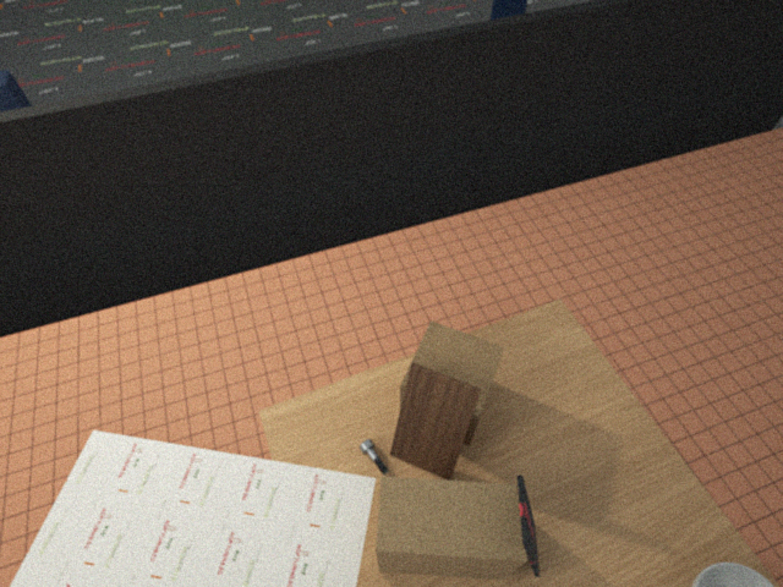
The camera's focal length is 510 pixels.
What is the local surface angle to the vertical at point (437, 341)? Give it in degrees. Approximately 90 deg.
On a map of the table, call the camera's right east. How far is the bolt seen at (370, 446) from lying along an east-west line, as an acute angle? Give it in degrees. Approximately 54 deg.
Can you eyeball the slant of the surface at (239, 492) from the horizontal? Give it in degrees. Approximately 0 deg.
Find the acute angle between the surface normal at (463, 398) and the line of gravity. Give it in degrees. Approximately 64 deg.
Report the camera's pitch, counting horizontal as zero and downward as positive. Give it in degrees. Approximately 54 deg.
